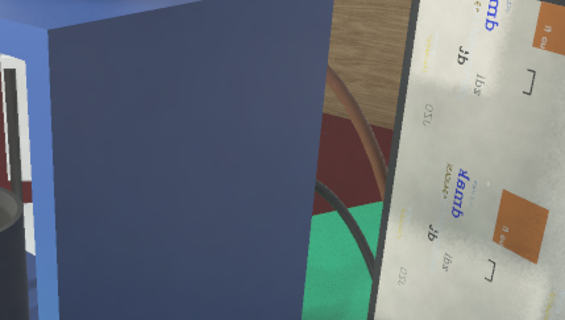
> Am I right that the spot at column 540, row 106 is closer to the camera than the spot at column 96, row 80, or not? Write 1 for yes and 0 for no.
0
> Which of the spot at column 498, row 161 and the spot at column 67, row 308 is at the greater distance from the camera? Use a full sentence.
For the spot at column 498, row 161 versus the spot at column 67, row 308, the deeper object is the spot at column 498, row 161.
> Camera-wise, the spot at column 273, row 11 or the spot at column 448, row 175, which is closer? Use a full sentence.
Of the spot at column 273, row 11 and the spot at column 448, row 175, the one in front from the camera's view is the spot at column 273, row 11.
> Between the spot at column 448, row 175 and the spot at column 540, row 106, what's the distance in inches? Use a full sentence.
The straight-line distance between the spot at column 448, row 175 and the spot at column 540, row 106 is 3.8 inches.
